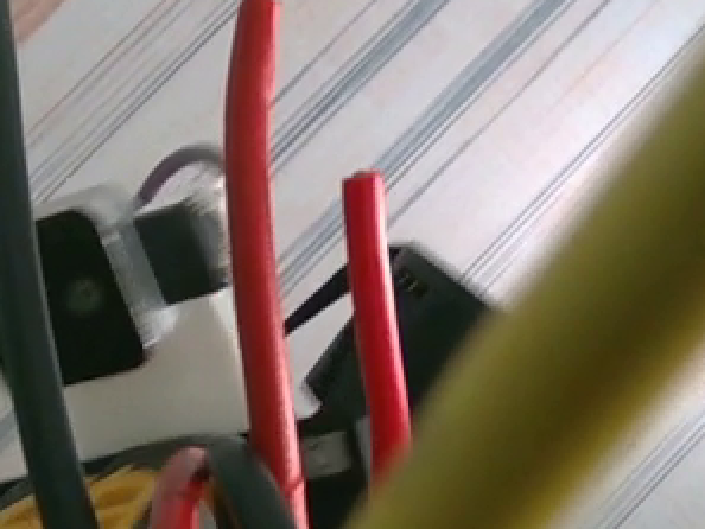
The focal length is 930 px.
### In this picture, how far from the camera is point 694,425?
Around 79.8 centimeters

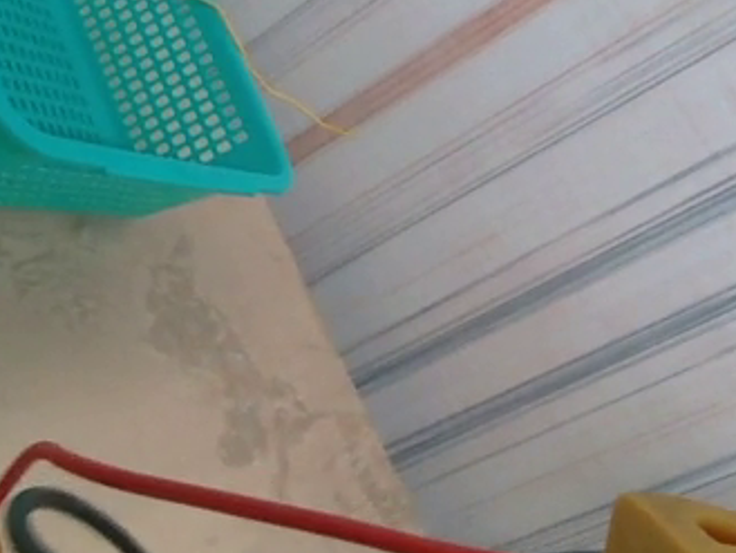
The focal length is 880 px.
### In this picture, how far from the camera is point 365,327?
Around 82.2 centimeters

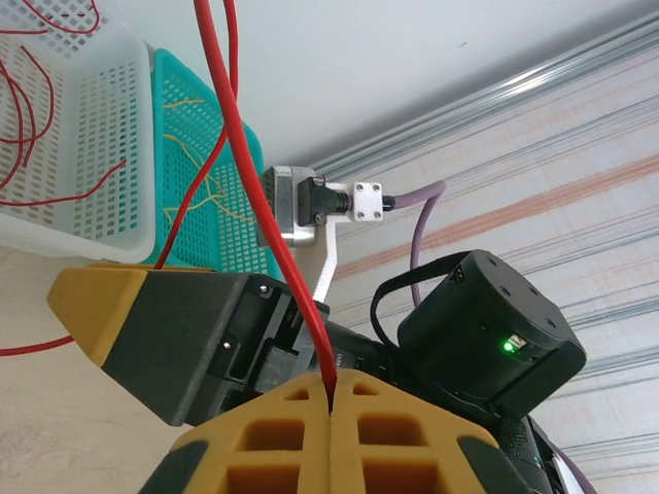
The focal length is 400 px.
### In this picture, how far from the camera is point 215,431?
Around 6.7 centimeters

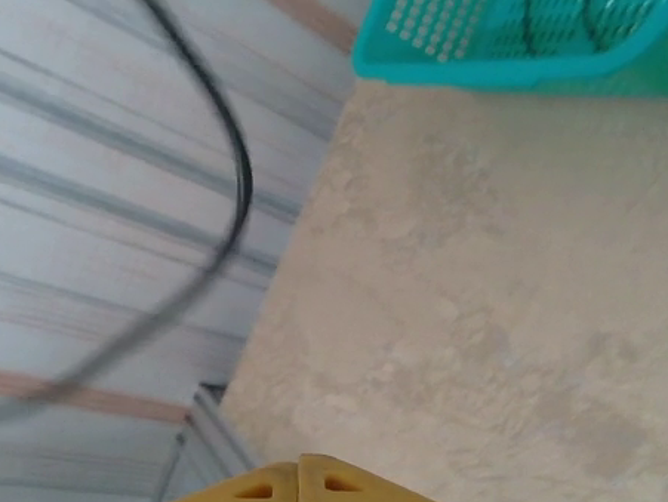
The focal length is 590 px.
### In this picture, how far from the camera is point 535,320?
Around 41.0 centimeters

